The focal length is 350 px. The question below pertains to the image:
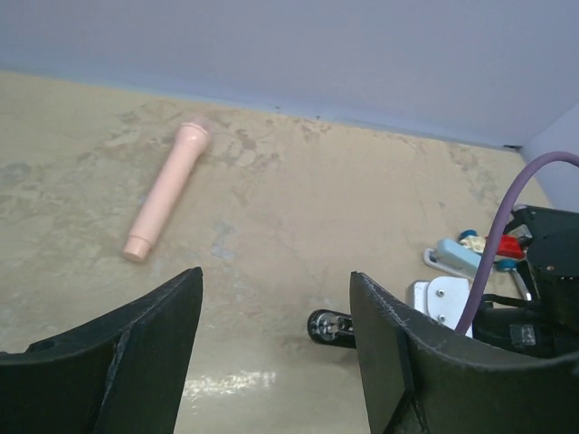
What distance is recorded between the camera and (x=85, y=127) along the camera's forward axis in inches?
19.18

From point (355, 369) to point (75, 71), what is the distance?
0.589 metres

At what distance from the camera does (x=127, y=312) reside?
0.095 m

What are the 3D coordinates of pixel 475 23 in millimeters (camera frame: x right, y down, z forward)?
(303, -331, 585)

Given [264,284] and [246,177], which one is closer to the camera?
[264,284]

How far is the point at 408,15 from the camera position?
555mm

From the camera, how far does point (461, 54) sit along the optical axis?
24.98 inches

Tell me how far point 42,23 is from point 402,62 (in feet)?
1.836

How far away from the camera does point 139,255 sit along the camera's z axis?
0.395 metres

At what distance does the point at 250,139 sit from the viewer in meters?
0.581

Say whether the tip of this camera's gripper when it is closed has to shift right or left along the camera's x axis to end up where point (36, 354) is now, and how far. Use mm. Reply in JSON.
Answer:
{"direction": "left", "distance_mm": 38}

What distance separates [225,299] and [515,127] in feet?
2.618

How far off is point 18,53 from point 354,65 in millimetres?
519

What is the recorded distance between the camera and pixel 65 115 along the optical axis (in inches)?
19.14

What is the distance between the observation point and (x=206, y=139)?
503 mm

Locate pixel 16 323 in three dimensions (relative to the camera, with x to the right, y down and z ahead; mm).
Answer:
(-272, 101, 341)

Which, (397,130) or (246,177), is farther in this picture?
(397,130)

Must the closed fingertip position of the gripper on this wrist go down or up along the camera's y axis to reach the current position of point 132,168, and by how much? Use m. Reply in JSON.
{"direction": "up", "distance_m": 0.094}

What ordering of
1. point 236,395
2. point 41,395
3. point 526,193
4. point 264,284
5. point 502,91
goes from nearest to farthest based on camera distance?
point 41,395
point 236,395
point 264,284
point 502,91
point 526,193

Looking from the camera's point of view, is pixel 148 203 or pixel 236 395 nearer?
pixel 236 395

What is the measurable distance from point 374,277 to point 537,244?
26.9 centimetres

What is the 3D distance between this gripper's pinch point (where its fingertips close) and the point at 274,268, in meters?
0.324

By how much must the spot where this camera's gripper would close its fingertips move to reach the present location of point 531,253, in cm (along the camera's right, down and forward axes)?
(18.6, 0.1, 11.5)

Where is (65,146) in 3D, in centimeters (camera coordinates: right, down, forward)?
(-30.4, -9.8, 46.1)

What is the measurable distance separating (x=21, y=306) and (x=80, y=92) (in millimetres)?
323

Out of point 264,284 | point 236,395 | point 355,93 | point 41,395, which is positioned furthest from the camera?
point 355,93

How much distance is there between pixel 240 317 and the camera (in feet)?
1.375
